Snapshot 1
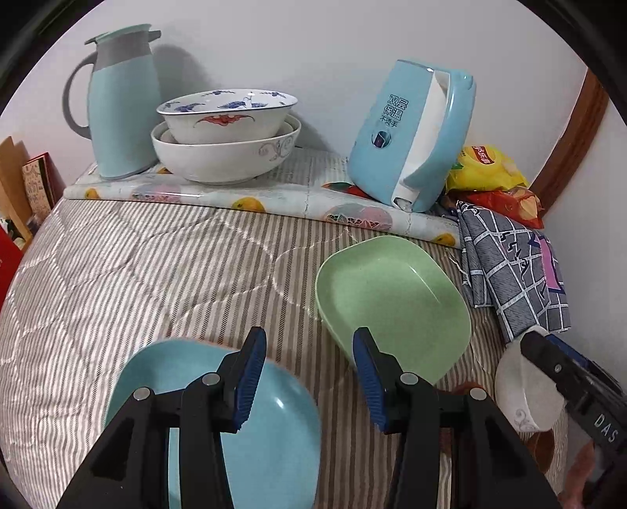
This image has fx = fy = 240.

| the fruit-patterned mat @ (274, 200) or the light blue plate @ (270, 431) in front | the light blue plate |
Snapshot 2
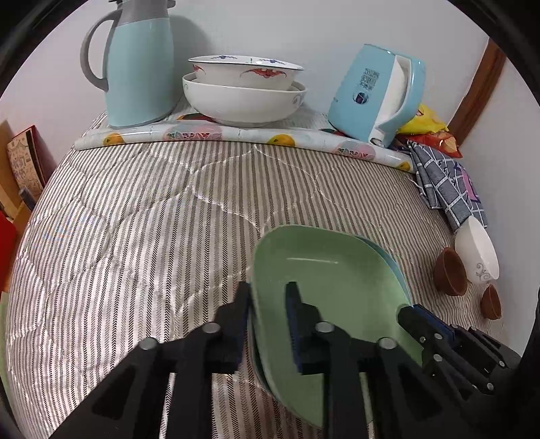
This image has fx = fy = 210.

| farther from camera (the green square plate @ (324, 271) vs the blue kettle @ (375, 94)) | the blue kettle |
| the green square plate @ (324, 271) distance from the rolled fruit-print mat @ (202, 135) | 22 cm |
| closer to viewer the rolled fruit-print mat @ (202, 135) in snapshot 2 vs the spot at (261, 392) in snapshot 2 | the spot at (261, 392) in snapshot 2 |
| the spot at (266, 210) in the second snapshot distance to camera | 21 cm |
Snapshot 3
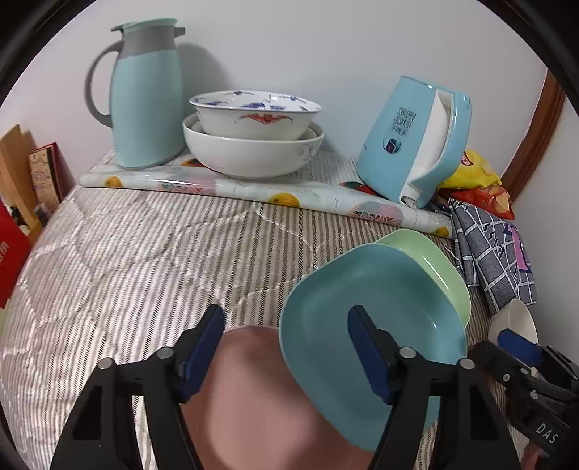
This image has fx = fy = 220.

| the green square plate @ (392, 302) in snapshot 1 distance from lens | 23 cm |
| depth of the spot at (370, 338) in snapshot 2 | 14 cm |
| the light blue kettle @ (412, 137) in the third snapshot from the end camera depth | 22 cm |
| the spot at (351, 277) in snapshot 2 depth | 17 cm |
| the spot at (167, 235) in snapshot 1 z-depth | 22 cm |
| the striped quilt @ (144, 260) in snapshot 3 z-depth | 19 cm |
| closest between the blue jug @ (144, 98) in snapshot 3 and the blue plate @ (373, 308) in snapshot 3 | the blue plate |
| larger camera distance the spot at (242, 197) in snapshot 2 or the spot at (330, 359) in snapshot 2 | the spot at (242, 197) in snapshot 2 |
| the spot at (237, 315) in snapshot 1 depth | 19 cm |
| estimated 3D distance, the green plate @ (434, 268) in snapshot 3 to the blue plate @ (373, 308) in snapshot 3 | 14 cm |
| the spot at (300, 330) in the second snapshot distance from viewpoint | 7 cm |
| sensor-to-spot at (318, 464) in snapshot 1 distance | 11 cm |
